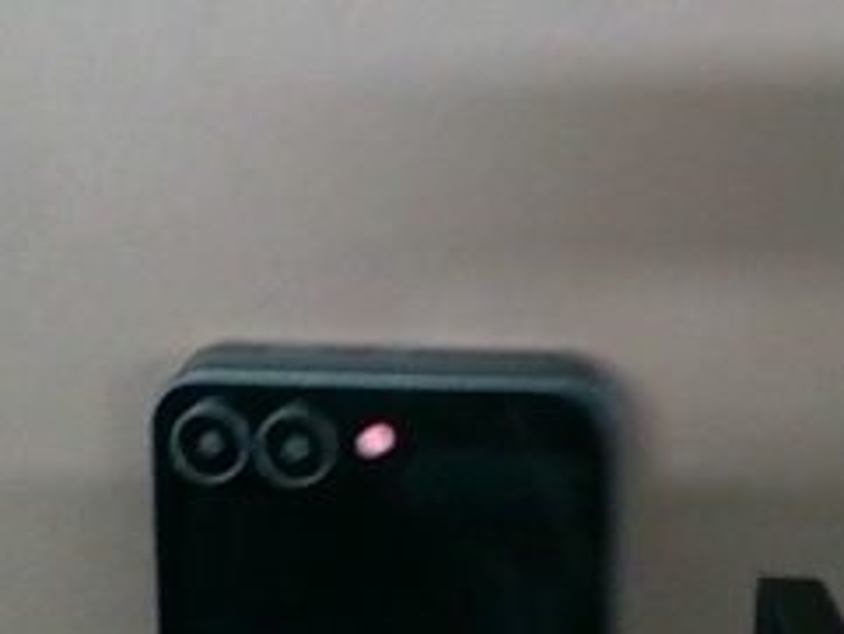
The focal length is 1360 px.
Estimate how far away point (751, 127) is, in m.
0.210
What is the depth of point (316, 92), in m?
0.216
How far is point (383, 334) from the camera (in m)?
0.220
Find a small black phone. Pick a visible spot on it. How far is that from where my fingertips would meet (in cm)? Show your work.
Where the fingertips would meet: pixel (367, 611), depth ~ 16.4 cm
Small black phone: pixel (383, 523), depth ~ 20.9 cm
Ahead = object depth - fingertip depth = 20.9 - 16.4 = 4.5 cm
Right of the fingertips ~ -0.1 cm
Down from the fingertips ~ 0.3 cm
Straight-line distance = sqrt(ahead**2 + right**2 + down**2) = sqrt(4.5**2 + (-0.1)**2 + 0.3**2) = 4.5 cm
